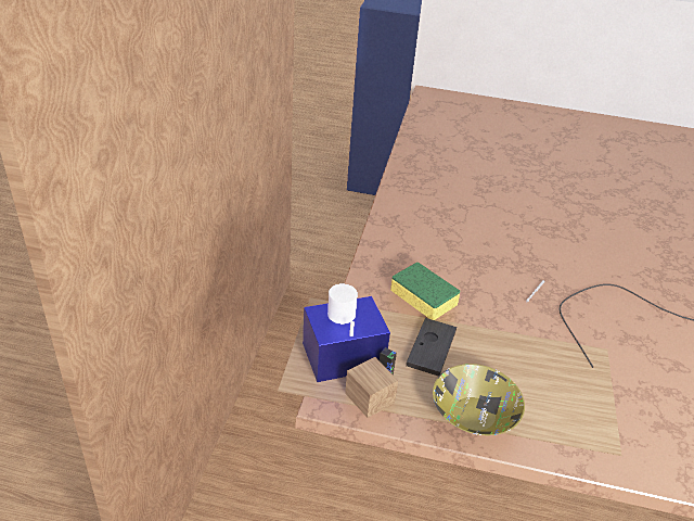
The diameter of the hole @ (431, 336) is 0.9 in.
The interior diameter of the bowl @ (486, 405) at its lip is 5.0 in.
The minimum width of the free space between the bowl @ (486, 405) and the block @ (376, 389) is 2.0 in.
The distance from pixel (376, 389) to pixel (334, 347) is 3.4 in.
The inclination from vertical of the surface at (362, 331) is 88 deg.
